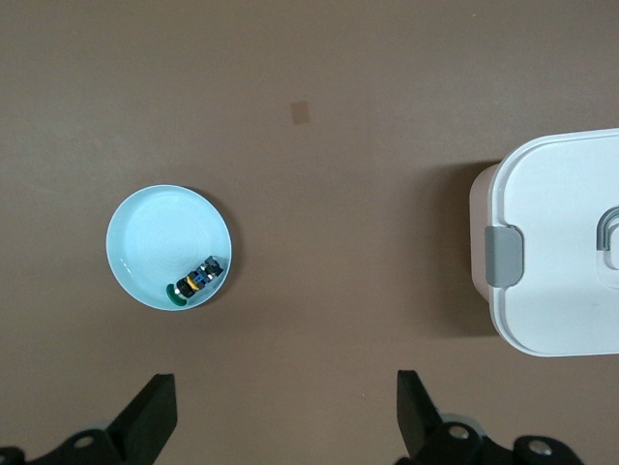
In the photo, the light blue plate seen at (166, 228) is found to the left of the gripper.
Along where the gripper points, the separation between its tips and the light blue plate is 0.392 m.
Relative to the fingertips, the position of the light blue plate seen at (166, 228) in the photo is higher.
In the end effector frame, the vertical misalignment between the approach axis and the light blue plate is 0.040 m up.
